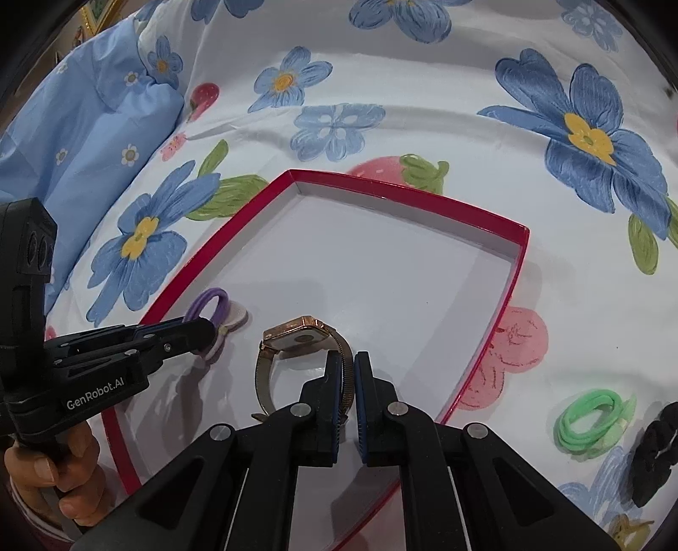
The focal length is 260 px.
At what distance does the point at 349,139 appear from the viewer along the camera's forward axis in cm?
24.7

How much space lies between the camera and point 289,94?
0.970 feet

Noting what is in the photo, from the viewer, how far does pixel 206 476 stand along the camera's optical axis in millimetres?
46

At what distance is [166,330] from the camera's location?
0.425 ft

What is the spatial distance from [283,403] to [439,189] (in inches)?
7.14

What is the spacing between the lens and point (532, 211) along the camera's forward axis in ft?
0.49

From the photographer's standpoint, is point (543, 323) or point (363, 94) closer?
point (543, 323)

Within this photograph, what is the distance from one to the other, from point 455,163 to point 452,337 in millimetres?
147

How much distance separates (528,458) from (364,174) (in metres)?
0.24

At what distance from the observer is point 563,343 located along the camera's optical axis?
0.10m

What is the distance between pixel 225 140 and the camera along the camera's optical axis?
12.60 inches

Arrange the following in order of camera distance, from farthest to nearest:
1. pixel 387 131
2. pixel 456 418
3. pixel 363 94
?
pixel 363 94 → pixel 387 131 → pixel 456 418

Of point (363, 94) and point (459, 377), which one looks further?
point (363, 94)

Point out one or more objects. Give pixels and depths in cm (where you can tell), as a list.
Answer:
- black scrunchie (653, 449)
- gold clip (627, 526)
- red-rimmed white tray (515, 271)
- blue pillow (76, 127)
- green hair tie (589, 424)
- rose-gold watch (297, 335): 13.5 cm

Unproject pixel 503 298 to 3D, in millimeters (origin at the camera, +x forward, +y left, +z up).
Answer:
(126, -88, -4)

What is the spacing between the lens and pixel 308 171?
21.5cm

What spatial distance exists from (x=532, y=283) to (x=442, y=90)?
0.25 meters

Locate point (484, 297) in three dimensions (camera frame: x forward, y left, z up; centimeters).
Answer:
(13.3, -7.9, -0.4)
